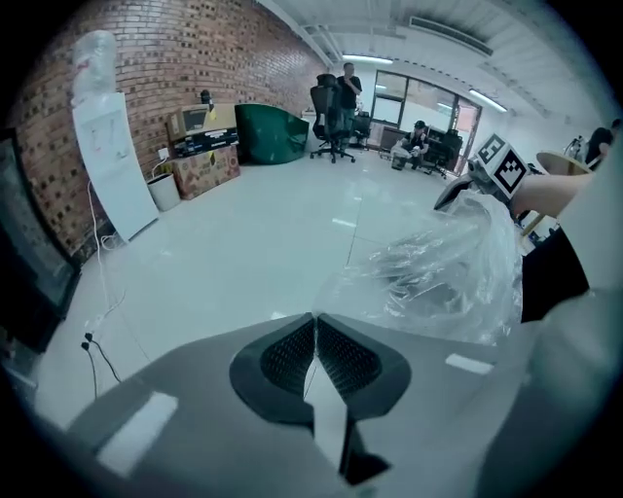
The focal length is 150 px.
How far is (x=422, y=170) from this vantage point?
8.527 feet

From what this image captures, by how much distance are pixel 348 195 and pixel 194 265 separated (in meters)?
1.03

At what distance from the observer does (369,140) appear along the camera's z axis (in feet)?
11.86

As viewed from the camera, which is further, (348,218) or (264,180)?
(264,180)

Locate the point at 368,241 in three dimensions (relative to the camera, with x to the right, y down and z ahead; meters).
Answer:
(0.260, -0.012, 0.667)

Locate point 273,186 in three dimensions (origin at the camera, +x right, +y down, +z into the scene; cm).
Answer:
(-31.7, -45.9, 109.4)

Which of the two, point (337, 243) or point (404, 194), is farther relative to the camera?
point (404, 194)

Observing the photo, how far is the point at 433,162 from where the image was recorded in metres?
2.61

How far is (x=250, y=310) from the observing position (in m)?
0.40

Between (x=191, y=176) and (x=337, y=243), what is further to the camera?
(x=191, y=176)

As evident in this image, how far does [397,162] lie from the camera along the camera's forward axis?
216.0 centimetres

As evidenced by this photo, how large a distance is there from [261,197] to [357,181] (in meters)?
0.92

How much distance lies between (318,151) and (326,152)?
12.0cm

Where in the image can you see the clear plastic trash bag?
(437, 277)

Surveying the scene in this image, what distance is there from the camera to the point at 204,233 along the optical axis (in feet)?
2.09

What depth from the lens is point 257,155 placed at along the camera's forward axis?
60.00 inches

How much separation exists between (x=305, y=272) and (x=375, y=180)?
4.513ft

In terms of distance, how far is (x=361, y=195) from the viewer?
105.7 cm
